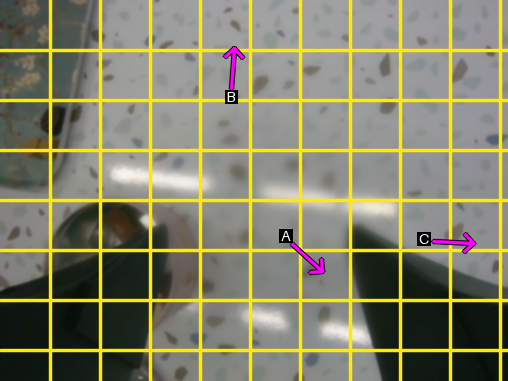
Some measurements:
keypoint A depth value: 321 millimetres
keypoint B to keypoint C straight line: 327 millimetres
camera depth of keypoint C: 304 millimetres
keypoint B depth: 357 millimetres
